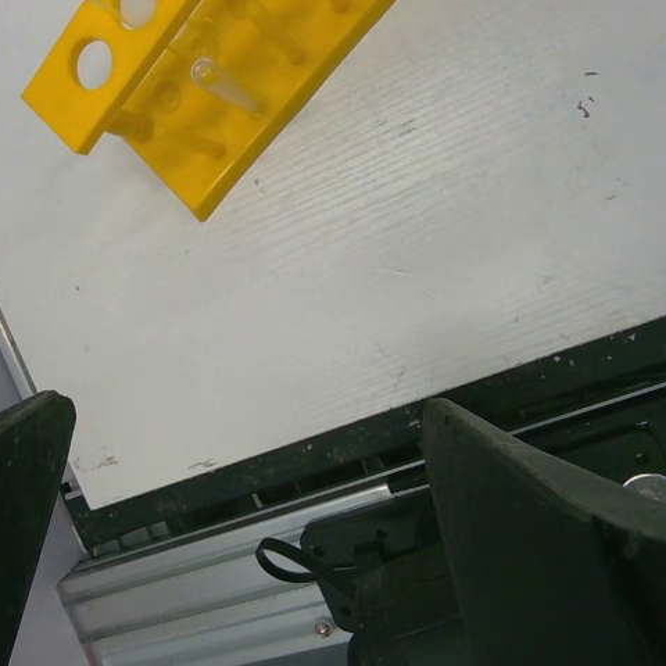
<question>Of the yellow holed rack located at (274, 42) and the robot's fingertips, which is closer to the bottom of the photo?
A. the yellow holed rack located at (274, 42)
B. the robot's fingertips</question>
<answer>B</answer>
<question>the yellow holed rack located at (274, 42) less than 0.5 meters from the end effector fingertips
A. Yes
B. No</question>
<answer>A</answer>
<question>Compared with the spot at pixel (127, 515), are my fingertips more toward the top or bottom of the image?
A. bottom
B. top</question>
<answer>B</answer>
